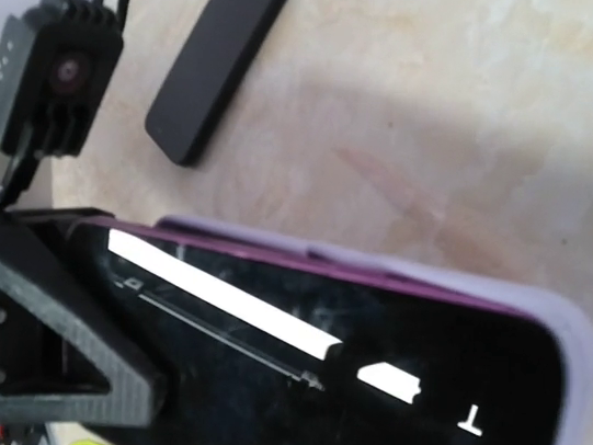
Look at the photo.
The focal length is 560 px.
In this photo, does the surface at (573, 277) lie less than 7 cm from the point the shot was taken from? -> Nope
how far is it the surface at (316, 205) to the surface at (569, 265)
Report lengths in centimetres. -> 11.6 cm
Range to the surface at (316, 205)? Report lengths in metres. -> 0.250 m
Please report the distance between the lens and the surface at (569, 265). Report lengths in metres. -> 0.165 m
